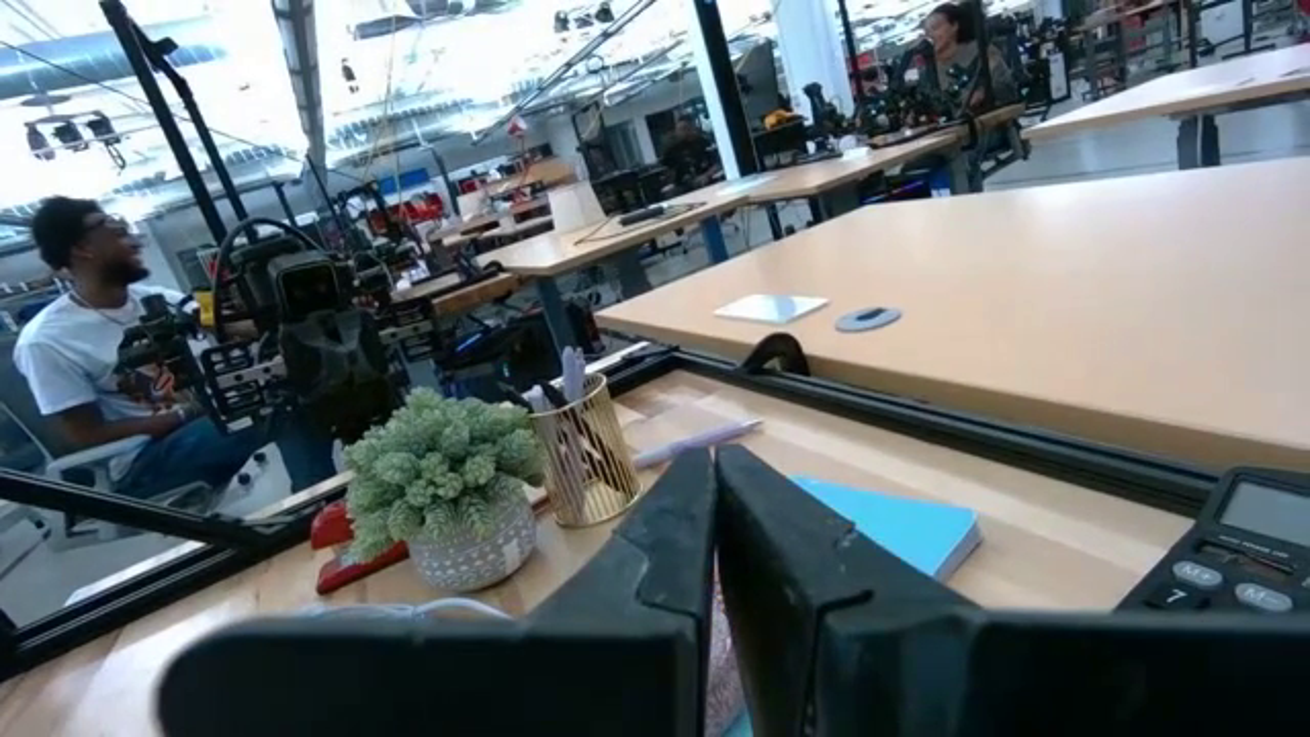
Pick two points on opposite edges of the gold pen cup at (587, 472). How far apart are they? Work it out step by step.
Real size ≈ 9.6 cm
Edge pixels: (566, 408), (603, 519)
Apparent size = √((603 - 566)² + (519 - 408)²) = 117 px
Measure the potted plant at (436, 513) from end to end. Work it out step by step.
Real size ≈ 13.0 cm
Edge pixels: (428, 581), (451, 400)
Apparent size = √((451 - 428)² + (581 - 400)²) = 182 px
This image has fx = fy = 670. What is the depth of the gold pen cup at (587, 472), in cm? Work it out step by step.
Distance = focal length · real size / apparent size = 670 · 9.6 / 117 = 55.0 cm
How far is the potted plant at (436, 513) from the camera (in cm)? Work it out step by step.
Distance = focal length · real size / apparent size = 670 · 13.0 / 182 = 47.9 cm
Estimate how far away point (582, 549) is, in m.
0.498
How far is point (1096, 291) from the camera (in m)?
0.650
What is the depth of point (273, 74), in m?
4.328
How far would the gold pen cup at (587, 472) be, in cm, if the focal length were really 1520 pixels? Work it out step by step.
Distance = focal length · real size / apparent size = 1520 · 9.6 / 117 = 124.7 cm
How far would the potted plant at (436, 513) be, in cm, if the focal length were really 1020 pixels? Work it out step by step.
Distance = focal length · real size / apparent size = 1020 · 13.0 / 182 = 72.9 cm
